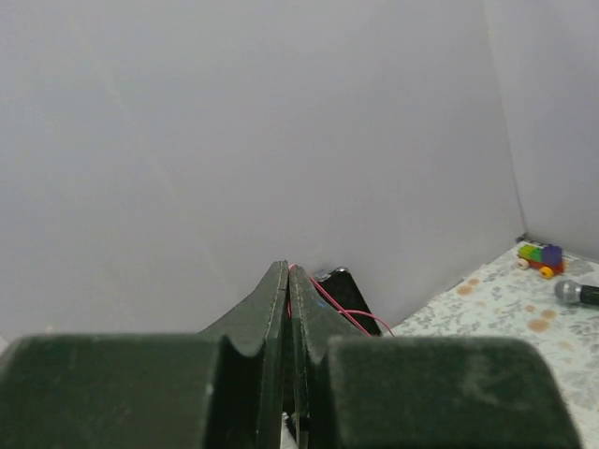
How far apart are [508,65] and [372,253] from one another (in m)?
0.55

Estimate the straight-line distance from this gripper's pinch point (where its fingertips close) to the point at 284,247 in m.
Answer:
0.67

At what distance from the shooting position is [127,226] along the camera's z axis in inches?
27.58

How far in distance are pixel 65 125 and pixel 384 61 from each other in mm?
643

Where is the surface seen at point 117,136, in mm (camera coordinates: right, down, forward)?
(-315, -166, 658)

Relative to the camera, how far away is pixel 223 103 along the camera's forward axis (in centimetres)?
70.5

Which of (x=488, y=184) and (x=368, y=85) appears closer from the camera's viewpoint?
(x=368, y=85)

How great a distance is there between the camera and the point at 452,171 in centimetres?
92.9

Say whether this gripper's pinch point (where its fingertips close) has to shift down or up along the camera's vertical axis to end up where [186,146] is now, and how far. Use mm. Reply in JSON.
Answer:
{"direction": "up", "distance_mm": 174}

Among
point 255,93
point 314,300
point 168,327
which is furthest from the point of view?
point 168,327

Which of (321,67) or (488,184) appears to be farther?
(488,184)

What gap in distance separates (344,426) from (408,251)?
0.95 meters

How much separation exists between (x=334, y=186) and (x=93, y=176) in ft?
1.59

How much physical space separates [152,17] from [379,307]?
803mm

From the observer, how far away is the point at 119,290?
0.72m

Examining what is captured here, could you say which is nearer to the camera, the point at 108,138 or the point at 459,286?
the point at 108,138

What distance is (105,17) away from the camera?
1.998 ft

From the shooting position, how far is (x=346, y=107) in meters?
0.79

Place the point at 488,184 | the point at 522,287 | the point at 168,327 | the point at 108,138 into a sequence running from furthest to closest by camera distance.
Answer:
the point at 488,184 → the point at 522,287 → the point at 168,327 → the point at 108,138

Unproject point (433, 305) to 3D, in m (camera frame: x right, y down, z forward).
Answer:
(0.372, 0.204, 0.961)

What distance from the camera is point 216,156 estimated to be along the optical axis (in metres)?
0.72

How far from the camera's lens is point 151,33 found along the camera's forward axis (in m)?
0.64

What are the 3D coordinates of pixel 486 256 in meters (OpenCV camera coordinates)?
(0.551, 0.082, 1.036)

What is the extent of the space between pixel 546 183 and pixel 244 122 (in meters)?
0.78

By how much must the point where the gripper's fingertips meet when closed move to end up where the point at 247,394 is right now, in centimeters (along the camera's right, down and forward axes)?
(-0.4, 0.4, -10.2)

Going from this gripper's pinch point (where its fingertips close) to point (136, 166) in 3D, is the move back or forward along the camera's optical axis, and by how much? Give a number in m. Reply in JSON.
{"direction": "forward", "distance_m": 0.531}

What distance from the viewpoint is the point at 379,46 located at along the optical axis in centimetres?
78.3
